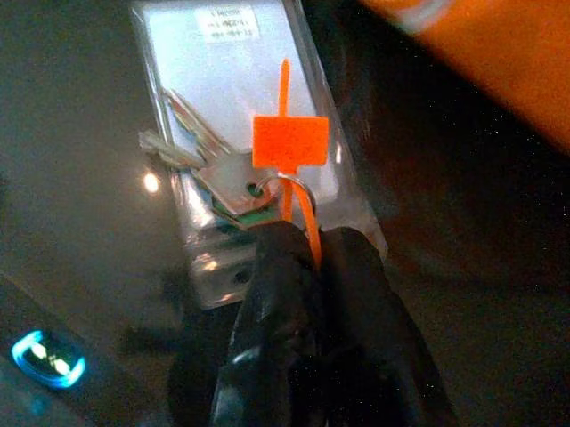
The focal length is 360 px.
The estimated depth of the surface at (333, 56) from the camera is 13.9 centimeters.
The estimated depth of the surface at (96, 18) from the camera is 12.3 centimeters.
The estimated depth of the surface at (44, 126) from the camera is 11.3 centimeters.
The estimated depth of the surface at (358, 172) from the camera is 13.9 centimeters.
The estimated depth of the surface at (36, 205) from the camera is 11.0 centimeters.
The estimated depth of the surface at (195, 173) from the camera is 10.5 centimeters.
